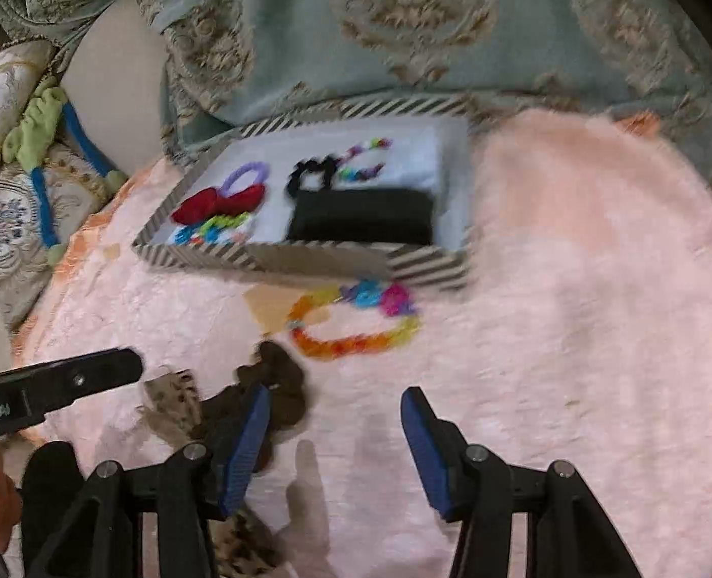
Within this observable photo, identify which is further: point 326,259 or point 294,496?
point 326,259

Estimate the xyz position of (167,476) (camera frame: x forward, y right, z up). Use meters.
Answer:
(0.056, -0.047, -0.047)

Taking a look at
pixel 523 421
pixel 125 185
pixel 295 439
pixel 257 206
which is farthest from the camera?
pixel 125 185

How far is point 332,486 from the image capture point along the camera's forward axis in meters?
0.122

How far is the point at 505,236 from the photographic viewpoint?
193 millimetres

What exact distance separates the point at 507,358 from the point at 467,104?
268mm

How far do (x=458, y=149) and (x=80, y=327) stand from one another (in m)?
0.463

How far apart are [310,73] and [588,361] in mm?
433

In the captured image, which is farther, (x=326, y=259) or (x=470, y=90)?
(x=470, y=90)

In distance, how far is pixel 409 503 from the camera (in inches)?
4.32

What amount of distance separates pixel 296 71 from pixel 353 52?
8.8 centimetres

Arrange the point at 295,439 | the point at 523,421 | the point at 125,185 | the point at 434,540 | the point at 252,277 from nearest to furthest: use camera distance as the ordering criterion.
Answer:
1. the point at 434,540
2. the point at 523,421
3. the point at 295,439
4. the point at 252,277
5. the point at 125,185

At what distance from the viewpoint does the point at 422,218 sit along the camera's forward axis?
0.188m

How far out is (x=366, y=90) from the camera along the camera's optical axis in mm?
333

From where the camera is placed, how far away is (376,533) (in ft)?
0.337

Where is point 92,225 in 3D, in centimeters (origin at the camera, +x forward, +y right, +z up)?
(44.0, -51.8, 14.1)

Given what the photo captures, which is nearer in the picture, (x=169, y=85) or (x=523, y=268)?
(x=523, y=268)

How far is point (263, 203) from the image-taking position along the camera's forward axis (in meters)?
0.290

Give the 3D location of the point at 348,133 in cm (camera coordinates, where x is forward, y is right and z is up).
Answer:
(32.9, -0.6, 18.1)

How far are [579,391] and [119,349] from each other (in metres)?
0.232

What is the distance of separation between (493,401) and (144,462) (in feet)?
0.717

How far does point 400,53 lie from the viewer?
0.296 metres

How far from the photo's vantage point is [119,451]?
155 mm
